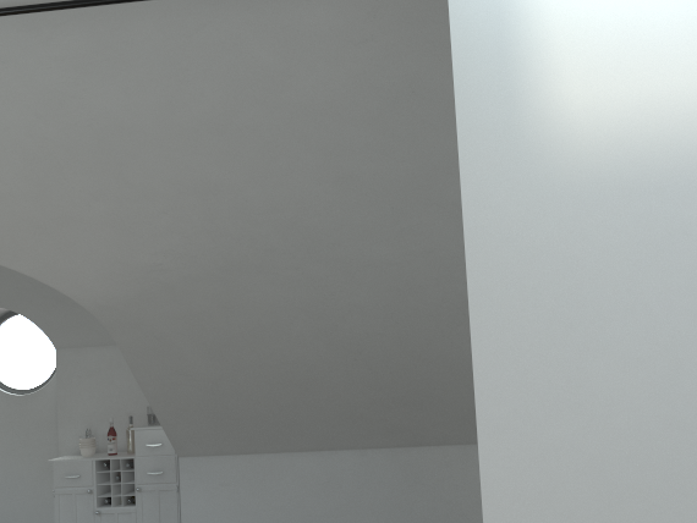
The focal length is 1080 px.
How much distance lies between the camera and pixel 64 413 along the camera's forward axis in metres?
9.96

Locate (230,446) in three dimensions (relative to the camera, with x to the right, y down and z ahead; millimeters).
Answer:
(-956, 1502, 8839)

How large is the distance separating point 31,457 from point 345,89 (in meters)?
5.83

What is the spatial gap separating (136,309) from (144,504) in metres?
2.47

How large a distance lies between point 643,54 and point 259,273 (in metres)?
3.95

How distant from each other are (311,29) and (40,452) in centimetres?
602

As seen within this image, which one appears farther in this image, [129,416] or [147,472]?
[129,416]

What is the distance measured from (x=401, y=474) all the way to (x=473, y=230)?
211 inches

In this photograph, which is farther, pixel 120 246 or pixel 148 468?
pixel 148 468

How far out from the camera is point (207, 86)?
593 centimetres

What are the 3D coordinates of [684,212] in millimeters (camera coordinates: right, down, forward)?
(1101, -163, 3534)

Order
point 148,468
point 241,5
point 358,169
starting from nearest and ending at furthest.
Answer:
point 241,5
point 358,169
point 148,468

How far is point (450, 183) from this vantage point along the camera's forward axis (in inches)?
252

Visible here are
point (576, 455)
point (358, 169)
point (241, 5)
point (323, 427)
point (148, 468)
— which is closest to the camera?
point (576, 455)

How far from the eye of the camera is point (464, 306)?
728cm

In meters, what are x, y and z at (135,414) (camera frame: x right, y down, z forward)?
(-1.93, 1.38, 9.85)

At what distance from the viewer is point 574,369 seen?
356 cm

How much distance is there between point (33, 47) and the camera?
5783mm

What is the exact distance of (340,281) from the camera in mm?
7155

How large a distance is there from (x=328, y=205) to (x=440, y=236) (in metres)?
0.74

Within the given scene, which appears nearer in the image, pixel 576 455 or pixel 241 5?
pixel 576 455

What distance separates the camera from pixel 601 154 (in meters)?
3.59

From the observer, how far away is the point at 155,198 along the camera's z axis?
664cm
